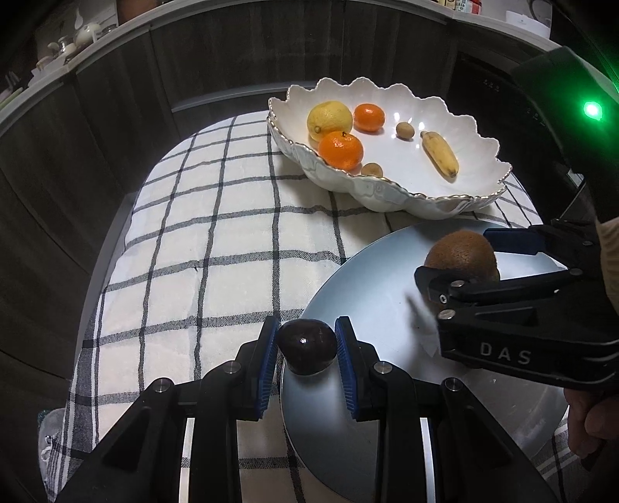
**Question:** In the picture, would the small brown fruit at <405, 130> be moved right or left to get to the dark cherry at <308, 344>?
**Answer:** left

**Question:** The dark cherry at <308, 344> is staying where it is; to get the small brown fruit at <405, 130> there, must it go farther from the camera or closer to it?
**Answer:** closer

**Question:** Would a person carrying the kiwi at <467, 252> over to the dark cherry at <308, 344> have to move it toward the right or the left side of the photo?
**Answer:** left

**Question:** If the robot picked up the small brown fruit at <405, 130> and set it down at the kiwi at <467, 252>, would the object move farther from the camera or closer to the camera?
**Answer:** closer

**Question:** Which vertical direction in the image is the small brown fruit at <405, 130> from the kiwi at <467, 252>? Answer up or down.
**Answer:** up

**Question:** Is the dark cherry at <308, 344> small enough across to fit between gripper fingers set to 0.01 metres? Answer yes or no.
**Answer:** no

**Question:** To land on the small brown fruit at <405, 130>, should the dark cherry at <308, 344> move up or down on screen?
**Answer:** up

